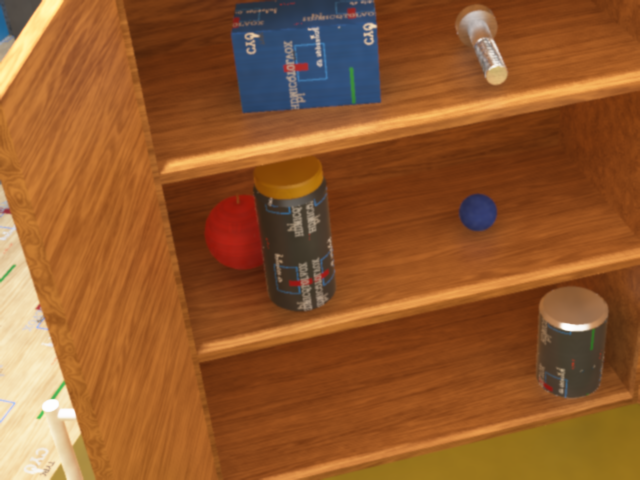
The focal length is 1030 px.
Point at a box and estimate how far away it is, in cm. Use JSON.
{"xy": [306, 54], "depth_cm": 89.9}
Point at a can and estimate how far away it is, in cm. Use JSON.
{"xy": [571, 342], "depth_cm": 111.8}
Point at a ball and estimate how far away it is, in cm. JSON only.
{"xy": [477, 212], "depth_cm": 107.6}
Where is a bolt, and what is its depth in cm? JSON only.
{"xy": [479, 37], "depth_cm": 95.5}
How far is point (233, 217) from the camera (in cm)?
104.0
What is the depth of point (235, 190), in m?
1.160
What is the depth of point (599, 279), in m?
1.189
